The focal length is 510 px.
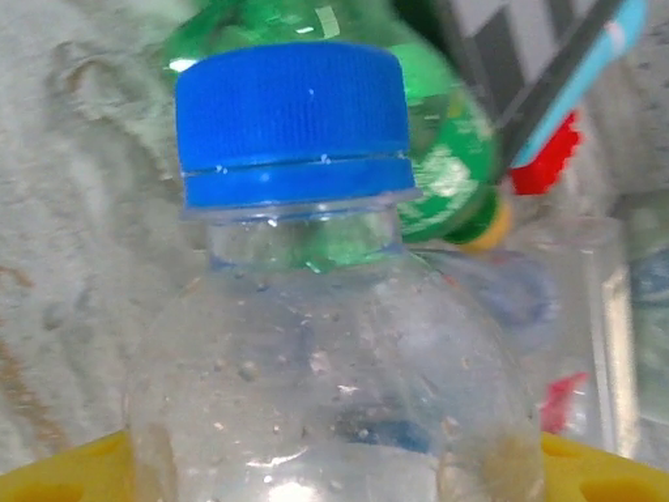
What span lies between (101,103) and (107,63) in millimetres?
12

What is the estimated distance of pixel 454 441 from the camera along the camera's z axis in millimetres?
61

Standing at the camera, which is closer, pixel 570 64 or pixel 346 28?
pixel 346 28

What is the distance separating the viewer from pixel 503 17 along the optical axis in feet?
0.75

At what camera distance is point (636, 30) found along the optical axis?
0.36m

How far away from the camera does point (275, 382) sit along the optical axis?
0.06 m

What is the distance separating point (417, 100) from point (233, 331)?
10.7cm

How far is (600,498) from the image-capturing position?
68mm

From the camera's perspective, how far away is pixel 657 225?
429 millimetres

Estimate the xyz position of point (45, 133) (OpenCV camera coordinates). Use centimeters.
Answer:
(-7.7, -3.1, 13.4)

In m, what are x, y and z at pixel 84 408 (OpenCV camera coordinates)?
(-0.071, 0.045, 0.142)

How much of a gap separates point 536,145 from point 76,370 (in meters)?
0.25

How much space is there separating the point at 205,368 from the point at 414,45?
0.400 feet

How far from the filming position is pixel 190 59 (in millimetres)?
133

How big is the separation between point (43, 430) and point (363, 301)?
114mm

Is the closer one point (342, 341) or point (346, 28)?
point (342, 341)

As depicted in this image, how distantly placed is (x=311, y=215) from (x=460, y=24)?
0.17 metres

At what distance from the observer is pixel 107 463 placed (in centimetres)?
7.4

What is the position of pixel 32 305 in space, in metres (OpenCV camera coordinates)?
(-0.080, 0.014, 0.132)

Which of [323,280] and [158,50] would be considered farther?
[158,50]

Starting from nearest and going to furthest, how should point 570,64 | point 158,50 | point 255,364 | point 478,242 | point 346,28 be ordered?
point 255,364 < point 346,28 < point 158,50 < point 478,242 < point 570,64

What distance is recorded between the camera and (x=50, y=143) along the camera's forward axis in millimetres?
135

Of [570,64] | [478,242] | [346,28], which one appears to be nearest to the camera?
[346,28]
